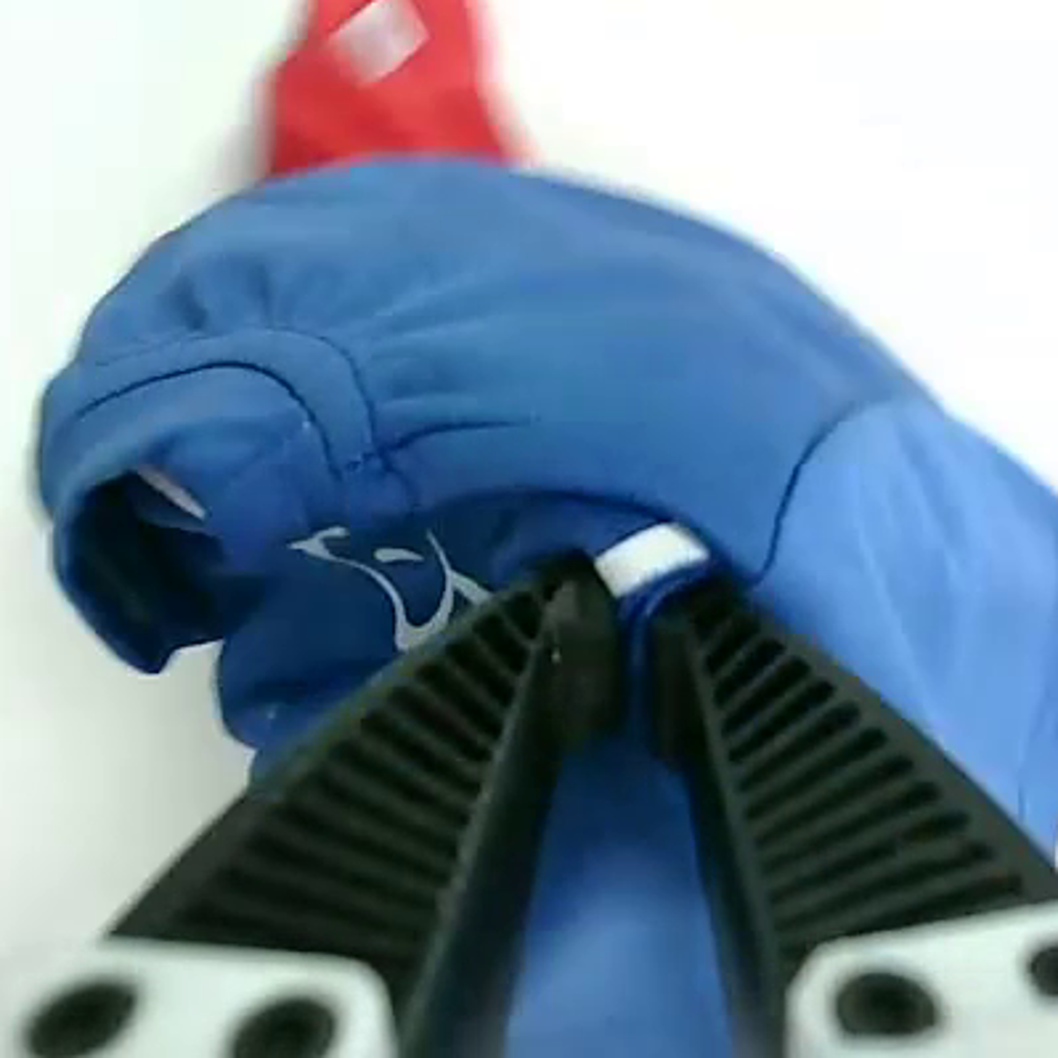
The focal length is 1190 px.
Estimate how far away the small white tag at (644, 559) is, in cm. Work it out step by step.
Real span ≈ 1.0 cm
Edges: (605, 578), (691, 538)
Apparent span = √((691 − 605)² + (578 − 538)²) = 95 px
Depth = focal length × real span ÷ apparent span = 1190 × 1.0 ÷ 95 = 12.5 cm
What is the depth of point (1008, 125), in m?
0.296
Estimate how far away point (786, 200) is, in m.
0.301
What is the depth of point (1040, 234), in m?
0.289
